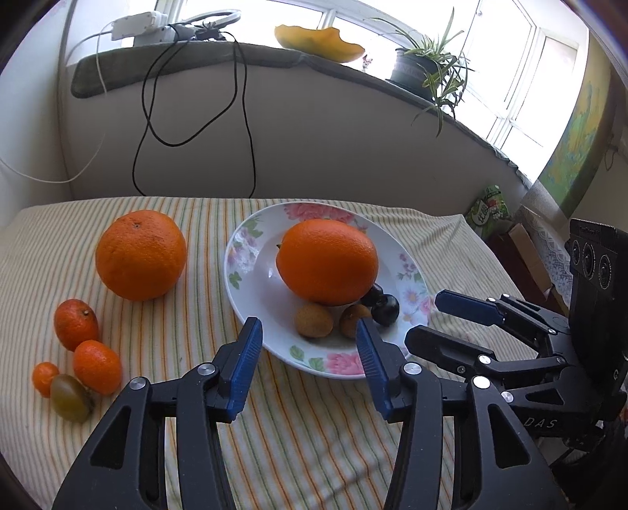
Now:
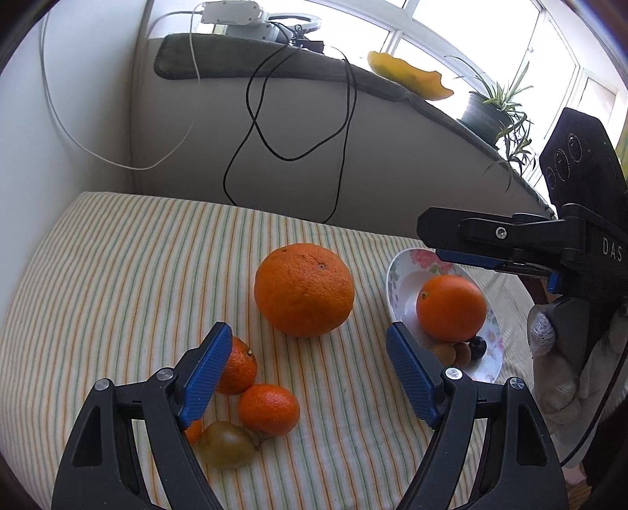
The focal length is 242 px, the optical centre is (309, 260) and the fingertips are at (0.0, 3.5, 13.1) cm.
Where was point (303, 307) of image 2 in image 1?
[113, 264]
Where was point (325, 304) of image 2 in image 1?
[131, 259]
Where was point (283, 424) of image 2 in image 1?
[102, 377]
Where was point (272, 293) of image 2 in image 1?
[98, 257]
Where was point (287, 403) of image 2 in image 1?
[103, 357]
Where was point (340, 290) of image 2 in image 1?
[148, 245]
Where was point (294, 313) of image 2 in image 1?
[109, 272]
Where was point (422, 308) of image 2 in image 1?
[281, 262]
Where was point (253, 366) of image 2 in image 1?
[87, 323]
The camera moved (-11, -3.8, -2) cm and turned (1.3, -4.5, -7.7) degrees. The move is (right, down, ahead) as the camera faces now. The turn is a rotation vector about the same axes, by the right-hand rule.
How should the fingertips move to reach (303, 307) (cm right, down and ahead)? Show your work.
Match in image 1: (113, 264)
Lens distortion: too large to triangulate
Depth ≈ 14.5 cm
Right of the camera = (x − centre x) × depth ÷ focal length = (303 − 309) × 14.5 ÷ 242 = -0.4 cm
Down from the camera = (y − centre y) × depth ÷ focal length = (307 − 260) × 14.5 ÷ 242 = 2.8 cm
Offset = (right, down, depth) − fingertips = (-0.4, 2.8, 14.5) − (0.0, 3.5, 13.1) = (-0.4, -0.7, 1.4) cm
Would closing now pinch that exact spot? no
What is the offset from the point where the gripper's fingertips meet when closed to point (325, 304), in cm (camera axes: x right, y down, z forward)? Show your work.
Match in image 1: (131, 259)
Lens distortion: too large to triangulate
Depth ≈ 14.9 cm
Right of the camera = (x − centre x) × depth ÷ focal length = (325 − 309) × 14.9 ÷ 242 = 1.0 cm
Down from the camera = (y − centre y) × depth ÷ focal length = (304 − 260) × 14.9 ÷ 242 = 2.7 cm
Offset = (right, down, depth) − fingertips = (1.0, 2.7, 14.9) − (0.0, 3.5, 13.1) = (1.0, -0.8, 1.8) cm
Would closing now pinch that exact spot? no
